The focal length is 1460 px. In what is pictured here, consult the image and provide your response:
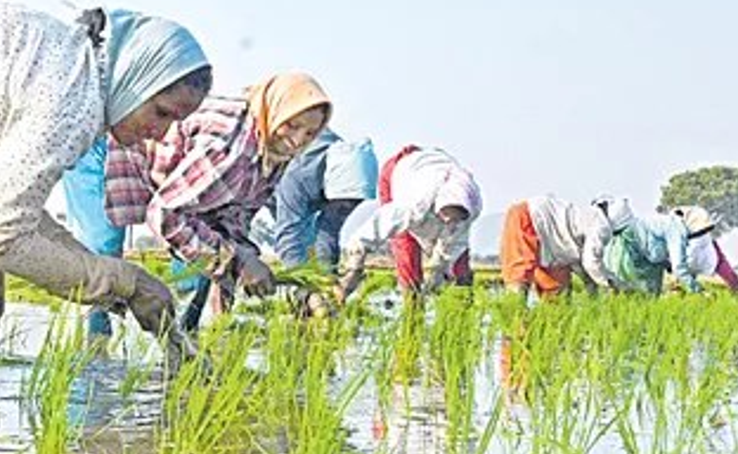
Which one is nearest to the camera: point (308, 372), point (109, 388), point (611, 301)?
point (308, 372)

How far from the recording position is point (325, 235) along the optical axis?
7133mm

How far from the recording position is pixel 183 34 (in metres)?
3.36

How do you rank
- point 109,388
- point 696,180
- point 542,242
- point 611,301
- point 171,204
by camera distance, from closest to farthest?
point 109,388, point 171,204, point 611,301, point 542,242, point 696,180

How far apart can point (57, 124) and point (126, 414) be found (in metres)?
0.63

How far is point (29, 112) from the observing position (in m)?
3.01

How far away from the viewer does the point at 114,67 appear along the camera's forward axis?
132 inches

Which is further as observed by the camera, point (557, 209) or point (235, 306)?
point (557, 209)

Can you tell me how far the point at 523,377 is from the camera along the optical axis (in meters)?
3.93

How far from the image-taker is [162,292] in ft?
11.2

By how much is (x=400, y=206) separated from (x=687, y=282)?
4811 millimetres

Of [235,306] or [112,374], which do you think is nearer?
[112,374]

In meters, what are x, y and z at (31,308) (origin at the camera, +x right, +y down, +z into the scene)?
(-1.77, 0.43, 7.68)

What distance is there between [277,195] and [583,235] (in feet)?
9.00

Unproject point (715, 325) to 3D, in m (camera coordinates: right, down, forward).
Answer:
(1.37, 0.39, 5.82)

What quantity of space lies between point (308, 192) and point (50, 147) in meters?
3.88

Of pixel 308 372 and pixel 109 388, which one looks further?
pixel 109 388

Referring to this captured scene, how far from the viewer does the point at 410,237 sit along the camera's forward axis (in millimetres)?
7192

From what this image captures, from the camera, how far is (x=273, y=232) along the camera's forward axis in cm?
672

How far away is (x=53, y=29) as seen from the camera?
3160 mm

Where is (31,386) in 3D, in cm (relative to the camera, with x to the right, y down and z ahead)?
(-67, 32, 290)

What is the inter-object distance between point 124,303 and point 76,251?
215 mm

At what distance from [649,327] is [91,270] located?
7.37 feet
